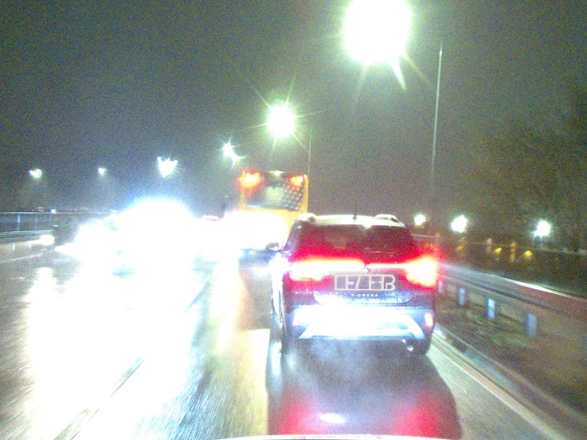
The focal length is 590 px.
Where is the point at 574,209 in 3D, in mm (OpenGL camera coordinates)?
(11180, 382, -23264)

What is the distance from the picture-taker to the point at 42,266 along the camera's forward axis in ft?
57.2

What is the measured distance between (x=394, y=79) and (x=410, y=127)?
49 cm

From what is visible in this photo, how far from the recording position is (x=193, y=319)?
887 centimetres

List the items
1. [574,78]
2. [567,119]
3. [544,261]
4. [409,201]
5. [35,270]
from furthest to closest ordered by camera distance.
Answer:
1. [574,78]
2. [567,119]
3. [35,270]
4. [544,261]
5. [409,201]

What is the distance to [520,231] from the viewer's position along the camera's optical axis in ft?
63.0

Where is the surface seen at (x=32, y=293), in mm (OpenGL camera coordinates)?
(-4864, -1311, -11155)

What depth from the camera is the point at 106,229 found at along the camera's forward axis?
18354mm

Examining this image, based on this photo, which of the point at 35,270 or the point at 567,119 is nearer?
the point at 35,270

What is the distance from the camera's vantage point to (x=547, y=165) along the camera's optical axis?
24.4m

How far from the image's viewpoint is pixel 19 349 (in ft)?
21.9

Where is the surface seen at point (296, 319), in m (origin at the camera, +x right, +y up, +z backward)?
(0.03, -0.92, -5.71)

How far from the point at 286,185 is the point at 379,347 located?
15.6 meters

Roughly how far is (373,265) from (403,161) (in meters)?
1.04

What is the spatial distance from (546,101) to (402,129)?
15.5 m

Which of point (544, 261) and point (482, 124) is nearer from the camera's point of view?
point (544, 261)

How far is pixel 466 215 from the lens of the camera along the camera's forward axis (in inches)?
831

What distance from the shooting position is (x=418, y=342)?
5.81 meters

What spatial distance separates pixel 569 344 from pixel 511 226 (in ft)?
54.0

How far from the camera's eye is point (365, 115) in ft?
18.8

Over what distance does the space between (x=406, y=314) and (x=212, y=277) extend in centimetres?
979

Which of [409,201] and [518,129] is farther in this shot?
[518,129]

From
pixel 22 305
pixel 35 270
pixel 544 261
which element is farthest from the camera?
pixel 35 270
